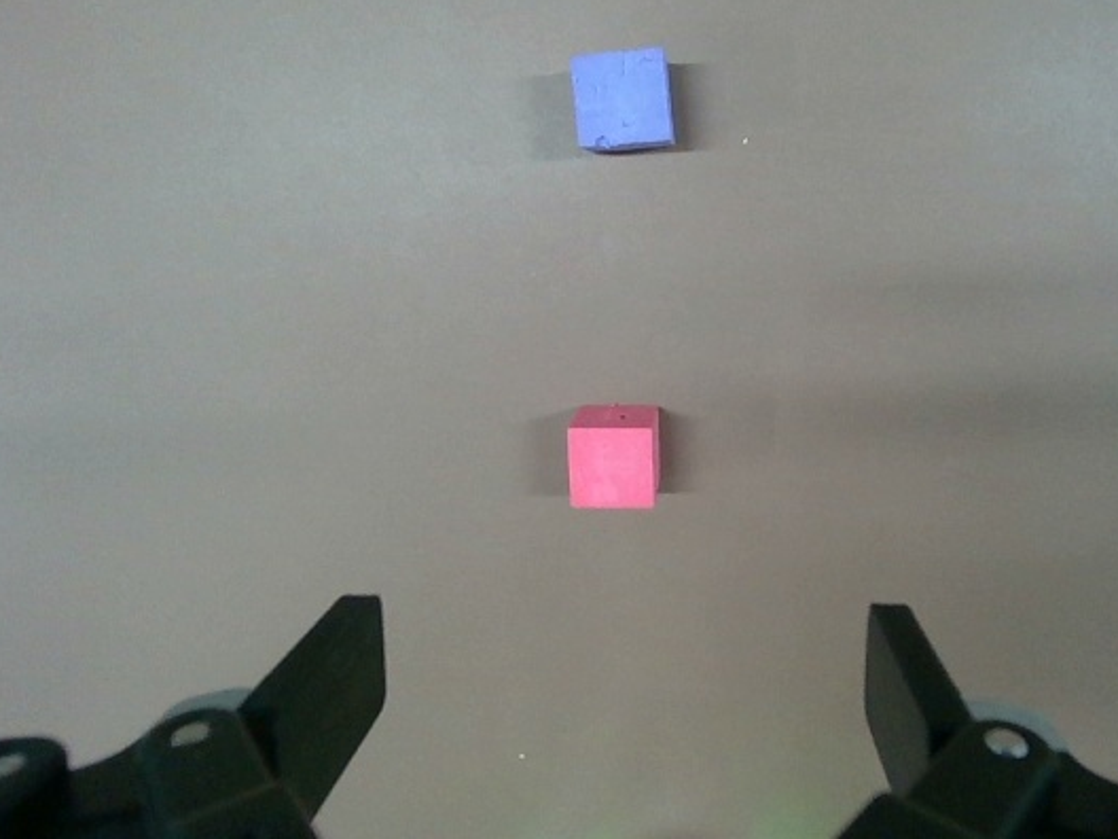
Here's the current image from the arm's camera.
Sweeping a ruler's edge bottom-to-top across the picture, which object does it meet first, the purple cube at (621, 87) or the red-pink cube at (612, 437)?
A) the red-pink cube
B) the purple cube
A
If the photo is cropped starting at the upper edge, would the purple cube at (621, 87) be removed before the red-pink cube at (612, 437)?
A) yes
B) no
A
